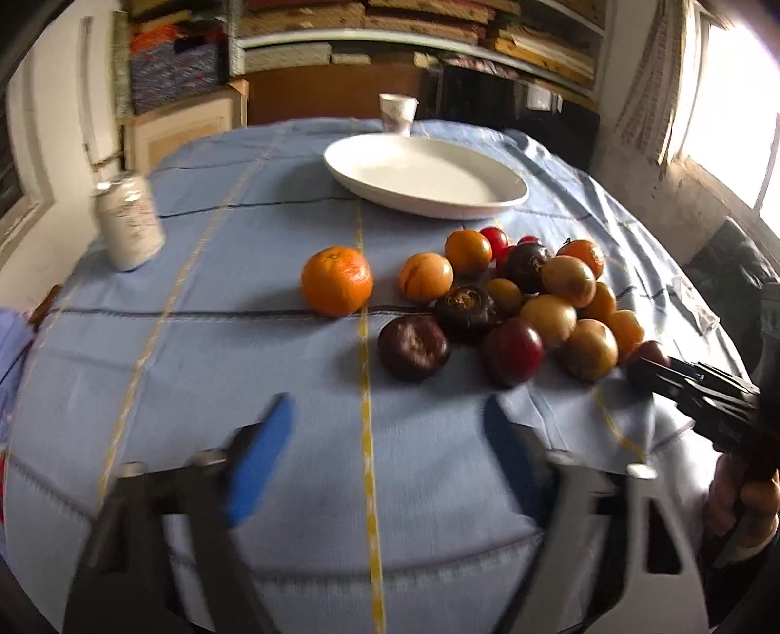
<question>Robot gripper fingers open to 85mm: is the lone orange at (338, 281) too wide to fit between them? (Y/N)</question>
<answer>N.</answer>
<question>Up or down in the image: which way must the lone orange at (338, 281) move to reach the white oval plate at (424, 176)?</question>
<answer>up</answer>
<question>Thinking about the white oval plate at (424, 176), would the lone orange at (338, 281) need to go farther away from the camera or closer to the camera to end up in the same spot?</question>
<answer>farther</answer>
